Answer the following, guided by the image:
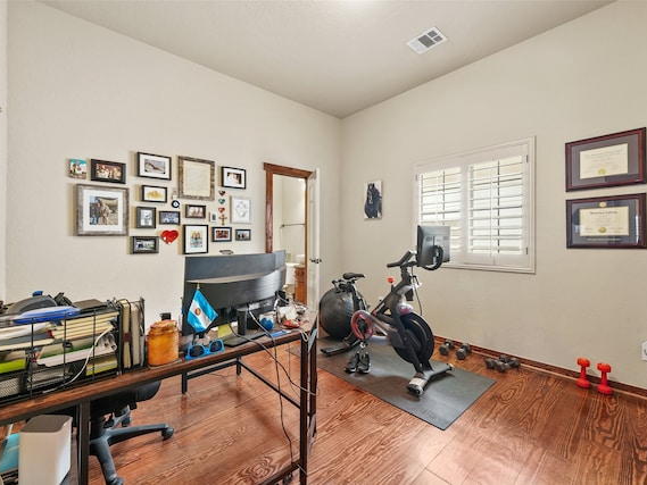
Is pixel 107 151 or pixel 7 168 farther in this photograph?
pixel 107 151

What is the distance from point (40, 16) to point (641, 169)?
488cm

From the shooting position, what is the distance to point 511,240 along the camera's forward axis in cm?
280

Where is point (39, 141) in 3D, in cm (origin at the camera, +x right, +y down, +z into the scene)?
(-225, -81, 242)

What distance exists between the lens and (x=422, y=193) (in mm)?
3555

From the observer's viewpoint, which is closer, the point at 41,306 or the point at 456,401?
the point at 41,306

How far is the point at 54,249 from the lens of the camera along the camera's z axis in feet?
8.14

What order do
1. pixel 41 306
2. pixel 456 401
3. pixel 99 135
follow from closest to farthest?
pixel 41 306 → pixel 456 401 → pixel 99 135

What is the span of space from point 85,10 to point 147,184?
145cm

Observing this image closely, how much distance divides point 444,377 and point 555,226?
1698mm

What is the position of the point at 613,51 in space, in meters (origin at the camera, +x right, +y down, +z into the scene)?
(2.34, -1.54, 2.22)

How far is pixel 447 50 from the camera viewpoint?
9.44 feet

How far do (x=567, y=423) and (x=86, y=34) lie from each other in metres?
4.81

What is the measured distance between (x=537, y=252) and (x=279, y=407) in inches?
104

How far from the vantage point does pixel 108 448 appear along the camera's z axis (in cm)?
157

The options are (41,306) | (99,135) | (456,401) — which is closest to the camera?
(41,306)

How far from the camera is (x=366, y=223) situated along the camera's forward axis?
14.0 feet

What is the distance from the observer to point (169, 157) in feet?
9.97

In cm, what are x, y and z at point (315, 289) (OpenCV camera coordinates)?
(-9, 63, 392)

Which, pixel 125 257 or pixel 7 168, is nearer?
pixel 7 168

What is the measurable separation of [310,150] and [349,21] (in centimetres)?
190

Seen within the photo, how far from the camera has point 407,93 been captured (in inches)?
147

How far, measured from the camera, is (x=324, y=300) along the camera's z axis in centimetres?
350
